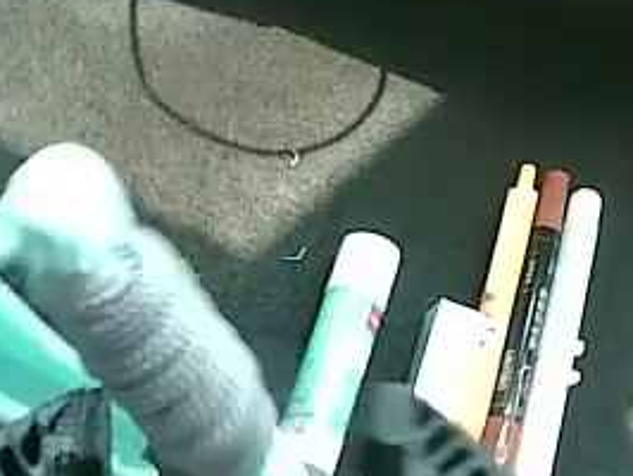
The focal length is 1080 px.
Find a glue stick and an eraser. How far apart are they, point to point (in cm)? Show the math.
Glue stick: at (336, 332), depth ~ 36.5 cm
Eraser: at (450, 367), depth ~ 36.1 cm
Difference across the image ~ 3.9 cm
Depth difference = 36.5 - 36.1 = 0.4 cm
Total distance = sqrt(difference across the image**2 + depth difference**2) = sqrt(3.9**2 + 0.4**2) = 3.9 cm
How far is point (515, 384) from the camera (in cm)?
36.4
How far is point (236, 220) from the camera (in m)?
0.390
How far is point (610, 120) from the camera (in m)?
0.424
